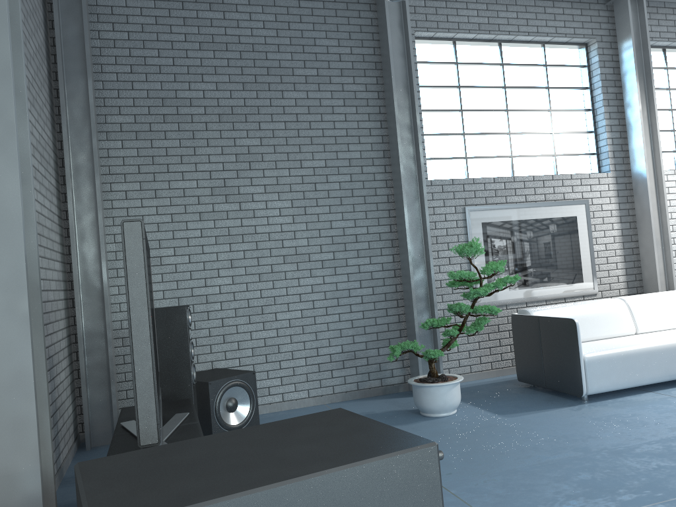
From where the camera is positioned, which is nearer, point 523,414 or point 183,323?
point 183,323

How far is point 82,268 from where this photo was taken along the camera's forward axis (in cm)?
459

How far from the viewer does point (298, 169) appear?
17.6 feet

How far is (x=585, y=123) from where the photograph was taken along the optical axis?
6.58 metres

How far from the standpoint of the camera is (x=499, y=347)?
5.88 metres

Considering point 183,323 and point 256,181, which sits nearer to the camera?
point 183,323

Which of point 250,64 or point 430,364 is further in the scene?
point 250,64

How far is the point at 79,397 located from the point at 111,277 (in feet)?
3.26

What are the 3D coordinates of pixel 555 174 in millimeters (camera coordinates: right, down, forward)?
(2366, -858, 6369)

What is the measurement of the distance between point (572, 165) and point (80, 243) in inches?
200

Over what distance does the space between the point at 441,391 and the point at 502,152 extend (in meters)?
2.94

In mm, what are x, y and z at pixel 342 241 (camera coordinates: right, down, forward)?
(40, -108, 5456)

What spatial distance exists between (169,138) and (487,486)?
12.2 feet

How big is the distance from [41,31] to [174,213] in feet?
5.54

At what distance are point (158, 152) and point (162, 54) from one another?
0.86m

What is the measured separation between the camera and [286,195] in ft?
17.5

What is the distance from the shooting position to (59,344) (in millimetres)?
4151

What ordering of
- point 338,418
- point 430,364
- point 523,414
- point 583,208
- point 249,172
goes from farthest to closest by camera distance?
point 583,208 > point 249,172 > point 430,364 > point 523,414 > point 338,418

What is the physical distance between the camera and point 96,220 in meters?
4.64

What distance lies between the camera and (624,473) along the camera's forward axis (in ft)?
10.0

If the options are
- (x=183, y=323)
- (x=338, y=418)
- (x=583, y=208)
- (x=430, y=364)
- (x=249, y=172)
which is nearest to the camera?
(x=338, y=418)

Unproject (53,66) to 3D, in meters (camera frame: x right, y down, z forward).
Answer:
(-2.34, -1.54, 4.81)

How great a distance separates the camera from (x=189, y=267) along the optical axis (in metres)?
5.04
